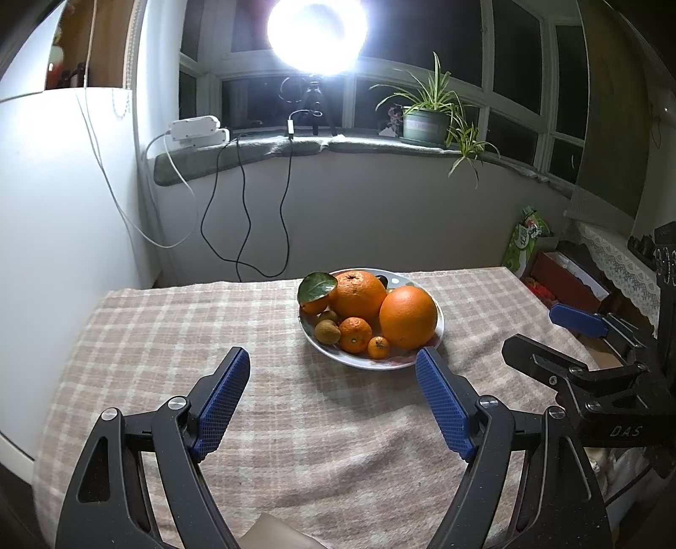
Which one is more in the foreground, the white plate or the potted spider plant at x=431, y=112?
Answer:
white plate
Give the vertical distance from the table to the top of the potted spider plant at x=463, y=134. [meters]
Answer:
0.374
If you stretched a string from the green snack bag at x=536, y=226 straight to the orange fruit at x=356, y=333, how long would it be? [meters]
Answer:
0.859
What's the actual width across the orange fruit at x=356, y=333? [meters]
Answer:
0.034
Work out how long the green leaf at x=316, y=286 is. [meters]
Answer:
0.047
